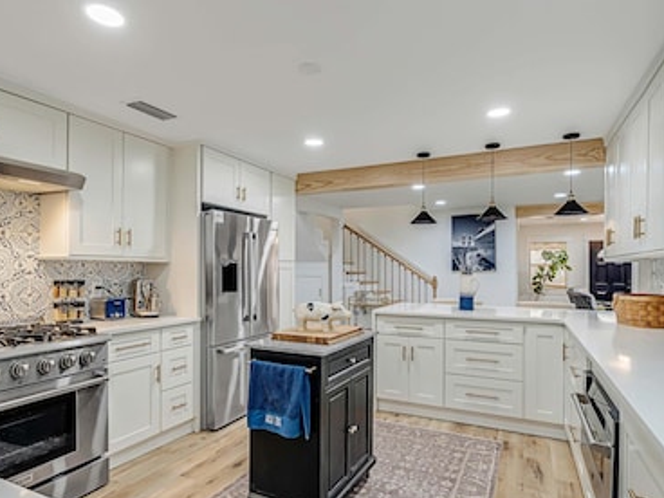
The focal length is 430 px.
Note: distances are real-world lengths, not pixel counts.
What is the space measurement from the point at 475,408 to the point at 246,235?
96.7 inches

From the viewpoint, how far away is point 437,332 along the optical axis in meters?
3.62

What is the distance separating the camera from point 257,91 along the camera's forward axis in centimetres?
264

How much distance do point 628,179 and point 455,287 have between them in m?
5.03

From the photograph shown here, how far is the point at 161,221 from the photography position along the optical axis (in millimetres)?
3623

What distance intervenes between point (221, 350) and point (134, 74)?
2.12m

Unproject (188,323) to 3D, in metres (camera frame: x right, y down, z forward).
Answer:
(-1.11, 0.60, 3.39)

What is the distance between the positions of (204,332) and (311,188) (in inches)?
79.2

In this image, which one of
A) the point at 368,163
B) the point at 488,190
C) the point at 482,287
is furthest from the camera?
the point at 482,287

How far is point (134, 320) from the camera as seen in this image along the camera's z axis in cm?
335

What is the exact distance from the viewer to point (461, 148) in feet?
12.4

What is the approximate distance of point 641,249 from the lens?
7.57 feet

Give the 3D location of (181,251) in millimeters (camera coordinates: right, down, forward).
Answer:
(-1230, 37, 3604)

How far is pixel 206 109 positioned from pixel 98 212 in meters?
1.07

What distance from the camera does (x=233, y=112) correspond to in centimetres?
299

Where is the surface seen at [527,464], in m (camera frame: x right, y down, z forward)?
(1.32, 1.45, 2.75)

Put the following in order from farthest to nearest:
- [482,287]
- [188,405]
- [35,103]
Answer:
[482,287]
[188,405]
[35,103]

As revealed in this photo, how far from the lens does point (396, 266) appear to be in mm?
7766

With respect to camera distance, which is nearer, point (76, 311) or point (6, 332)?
point (6, 332)

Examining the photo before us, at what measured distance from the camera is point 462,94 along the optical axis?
8.70 feet

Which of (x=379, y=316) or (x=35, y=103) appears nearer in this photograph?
(x=35, y=103)

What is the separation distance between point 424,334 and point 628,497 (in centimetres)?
242

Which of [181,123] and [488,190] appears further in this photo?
[488,190]
